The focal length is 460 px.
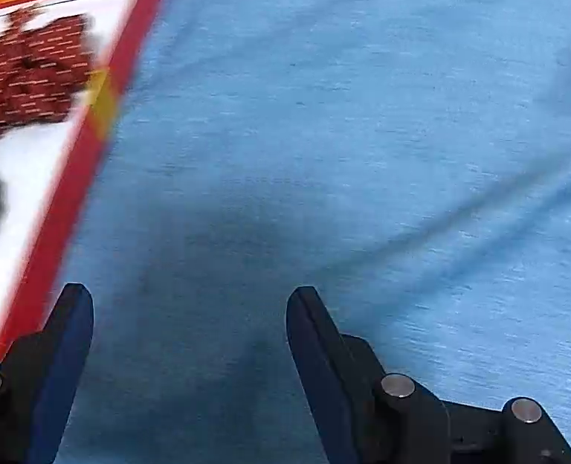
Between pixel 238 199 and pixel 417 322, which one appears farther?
pixel 238 199

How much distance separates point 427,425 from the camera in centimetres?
7.5

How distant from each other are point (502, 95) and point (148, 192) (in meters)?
0.19

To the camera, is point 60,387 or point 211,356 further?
point 211,356

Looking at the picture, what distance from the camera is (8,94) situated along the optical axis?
19.8 centimetres

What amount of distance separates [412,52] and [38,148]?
8.27 inches

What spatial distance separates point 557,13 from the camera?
0.24 m

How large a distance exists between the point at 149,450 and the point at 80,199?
0.12m

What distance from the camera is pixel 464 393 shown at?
6.05 inches

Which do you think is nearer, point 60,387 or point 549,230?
point 60,387

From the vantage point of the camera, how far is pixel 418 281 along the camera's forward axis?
17.0 centimetres

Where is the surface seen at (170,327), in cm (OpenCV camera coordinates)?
(-4.4, 3.8, 17.3)

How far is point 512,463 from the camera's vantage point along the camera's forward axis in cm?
6.7

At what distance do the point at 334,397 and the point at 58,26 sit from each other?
0.755ft

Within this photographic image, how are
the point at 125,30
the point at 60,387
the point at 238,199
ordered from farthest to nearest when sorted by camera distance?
the point at 125,30, the point at 238,199, the point at 60,387

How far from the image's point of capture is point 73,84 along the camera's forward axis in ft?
0.71

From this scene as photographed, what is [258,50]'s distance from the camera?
239mm

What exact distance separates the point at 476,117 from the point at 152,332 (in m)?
0.18

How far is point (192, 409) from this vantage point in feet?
0.51

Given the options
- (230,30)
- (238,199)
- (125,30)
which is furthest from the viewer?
(230,30)

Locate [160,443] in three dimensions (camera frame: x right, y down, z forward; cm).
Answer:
(-4.2, 7.9, 15.1)

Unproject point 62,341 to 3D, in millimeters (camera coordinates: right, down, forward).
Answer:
(-47, 25, 89)

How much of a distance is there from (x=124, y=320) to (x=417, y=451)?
0.452 ft
